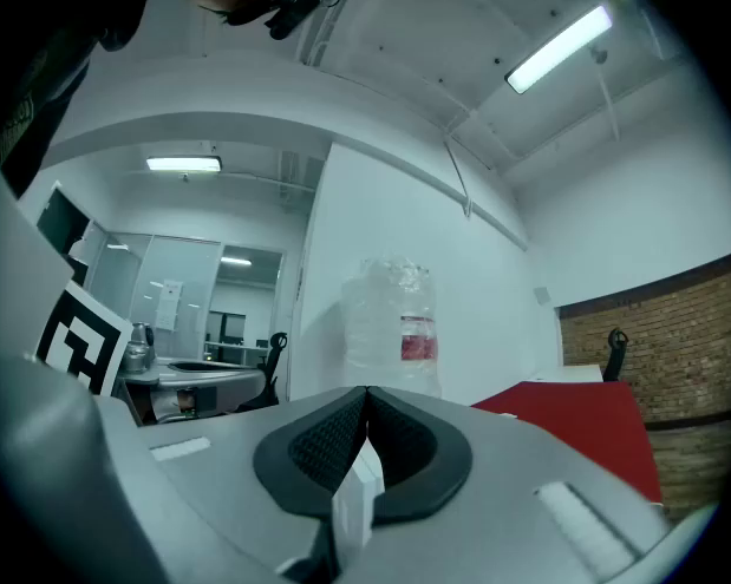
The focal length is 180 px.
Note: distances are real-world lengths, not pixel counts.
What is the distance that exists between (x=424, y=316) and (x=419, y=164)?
3.370 feet

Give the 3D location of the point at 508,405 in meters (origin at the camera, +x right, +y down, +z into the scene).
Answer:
(0.703, 0.560, 0.646)

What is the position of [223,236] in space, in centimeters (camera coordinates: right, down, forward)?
(-184.9, -72.5, 192.3)

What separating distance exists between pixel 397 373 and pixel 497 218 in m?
1.617

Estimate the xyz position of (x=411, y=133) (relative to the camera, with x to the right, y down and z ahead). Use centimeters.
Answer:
(33.5, -116.5, 103.5)

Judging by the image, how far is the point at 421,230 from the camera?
0.853 meters

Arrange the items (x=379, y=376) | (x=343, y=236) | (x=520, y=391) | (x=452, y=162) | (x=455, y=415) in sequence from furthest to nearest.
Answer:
1. (x=452, y=162)
2. (x=520, y=391)
3. (x=343, y=236)
4. (x=379, y=376)
5. (x=455, y=415)

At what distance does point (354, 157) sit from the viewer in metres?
0.800

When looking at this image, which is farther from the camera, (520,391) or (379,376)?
(520,391)

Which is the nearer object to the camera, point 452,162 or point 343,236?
point 343,236

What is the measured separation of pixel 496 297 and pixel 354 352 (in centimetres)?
110.0

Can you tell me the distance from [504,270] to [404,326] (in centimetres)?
131.1

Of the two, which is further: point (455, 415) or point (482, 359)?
point (482, 359)

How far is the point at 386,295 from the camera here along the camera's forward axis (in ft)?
1.279

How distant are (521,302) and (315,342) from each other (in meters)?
1.612

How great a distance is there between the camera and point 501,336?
965 mm

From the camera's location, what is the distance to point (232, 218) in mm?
1992

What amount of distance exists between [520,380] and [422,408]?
5.161ft

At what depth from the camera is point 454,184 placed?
105.4cm

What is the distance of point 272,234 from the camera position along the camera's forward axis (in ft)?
7.170

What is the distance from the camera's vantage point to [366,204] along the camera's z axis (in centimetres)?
75.0

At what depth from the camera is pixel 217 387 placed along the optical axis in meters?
0.115

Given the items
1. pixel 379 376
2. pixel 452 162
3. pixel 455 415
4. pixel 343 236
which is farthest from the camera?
pixel 452 162
